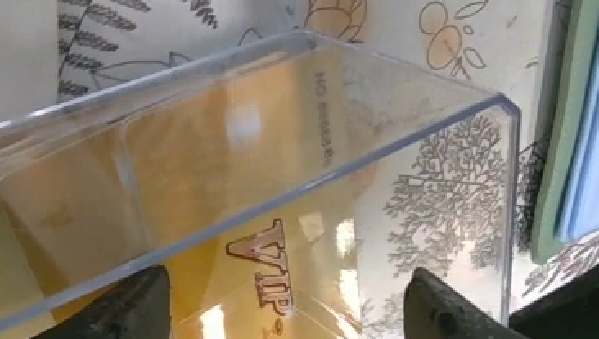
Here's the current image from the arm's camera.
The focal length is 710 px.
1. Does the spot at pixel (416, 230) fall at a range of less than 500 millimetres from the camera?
Yes.
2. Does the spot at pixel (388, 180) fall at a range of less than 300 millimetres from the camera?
Yes.
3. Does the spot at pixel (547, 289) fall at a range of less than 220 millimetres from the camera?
No.
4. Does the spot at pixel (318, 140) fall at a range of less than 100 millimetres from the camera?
No.
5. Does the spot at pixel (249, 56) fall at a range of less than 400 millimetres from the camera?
Yes.
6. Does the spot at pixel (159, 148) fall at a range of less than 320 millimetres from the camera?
Yes.
